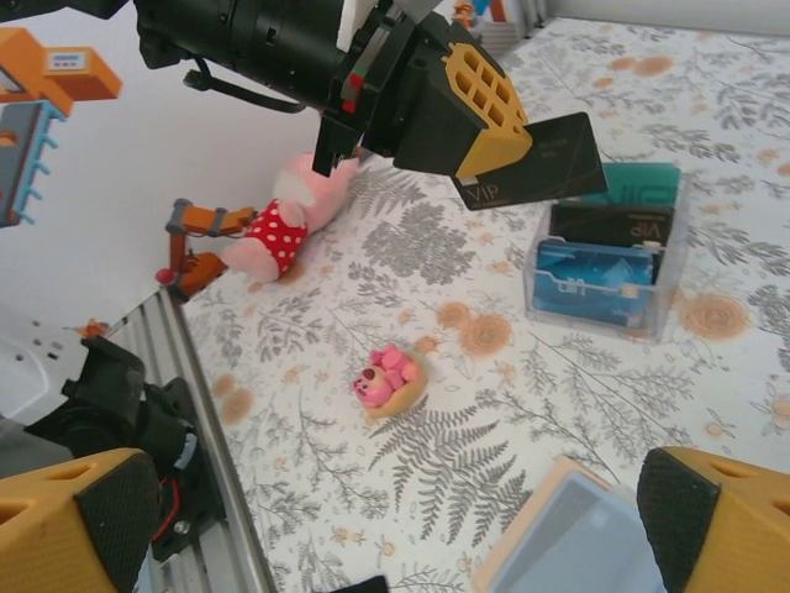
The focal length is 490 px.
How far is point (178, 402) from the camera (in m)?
0.537
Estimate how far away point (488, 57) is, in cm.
25.0
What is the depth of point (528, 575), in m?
0.296
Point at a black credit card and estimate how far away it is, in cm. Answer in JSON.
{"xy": [543, 161], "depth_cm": 25.9}
